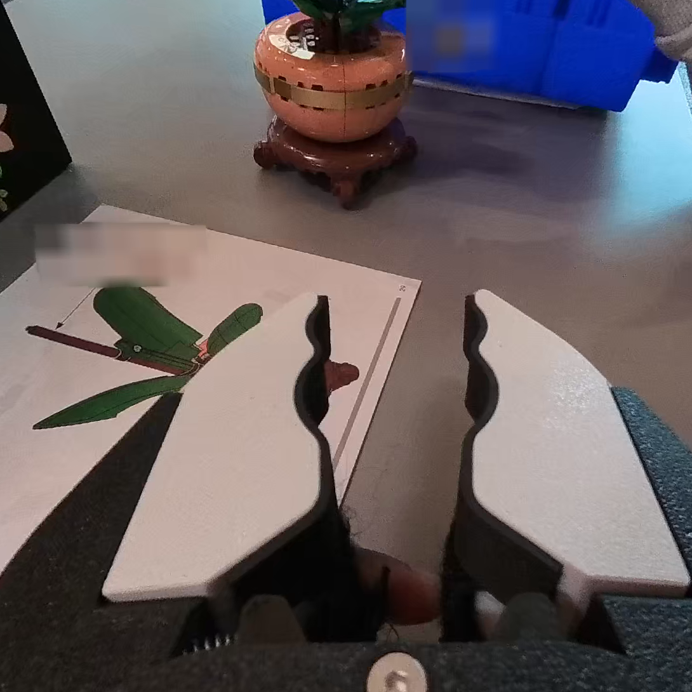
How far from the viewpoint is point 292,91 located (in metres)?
0.244

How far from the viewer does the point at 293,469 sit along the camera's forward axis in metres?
0.080

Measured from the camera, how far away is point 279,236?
0.885ft

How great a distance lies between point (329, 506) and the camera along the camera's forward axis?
0.244 ft

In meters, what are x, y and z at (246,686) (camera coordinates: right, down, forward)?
(-0.009, 0.033, 0.052)

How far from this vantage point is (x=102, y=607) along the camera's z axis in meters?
0.065

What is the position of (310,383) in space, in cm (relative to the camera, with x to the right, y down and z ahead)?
(-0.6, 0.7, 9.9)

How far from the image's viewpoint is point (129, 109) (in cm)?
34.9

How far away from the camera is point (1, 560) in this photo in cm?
17.3

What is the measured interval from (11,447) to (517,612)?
0.196 metres

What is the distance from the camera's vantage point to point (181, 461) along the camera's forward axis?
0.083m

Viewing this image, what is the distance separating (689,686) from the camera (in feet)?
0.165

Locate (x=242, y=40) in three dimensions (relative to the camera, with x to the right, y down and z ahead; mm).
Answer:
(-82, -250, 420)
